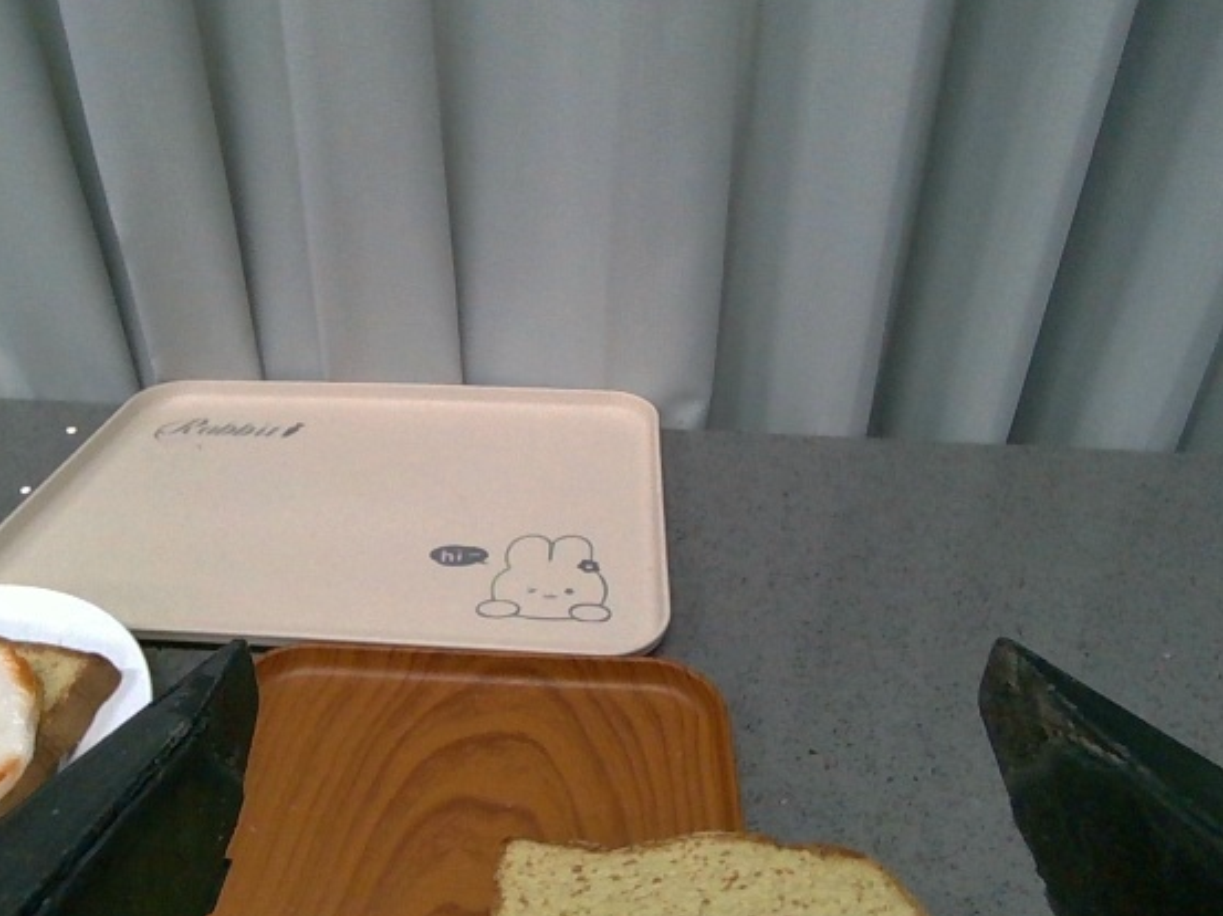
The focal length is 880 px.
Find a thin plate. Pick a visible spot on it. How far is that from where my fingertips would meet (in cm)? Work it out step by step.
Where the fingertips would meet: at (599, 662), depth ≈ 10.0 cm
Thin plate: at (270, 514), depth ≈ 53.0 cm
Forward = object depth − fingertip depth = 53.0 − 10.0 = 43.0 cm
Right of the fingertips ≈ -16.4 cm
Down from the fingertips ≈ 0.8 cm
Straight-line distance = √(forward² + right² + down²) = √(43.0² + (-16.4)² + 0.8²) = 46.0 cm
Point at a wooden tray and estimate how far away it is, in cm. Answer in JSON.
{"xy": [403, 762], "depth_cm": 37.2}
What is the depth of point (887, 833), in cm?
34.5
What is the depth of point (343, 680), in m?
0.41
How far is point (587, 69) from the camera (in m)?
0.51
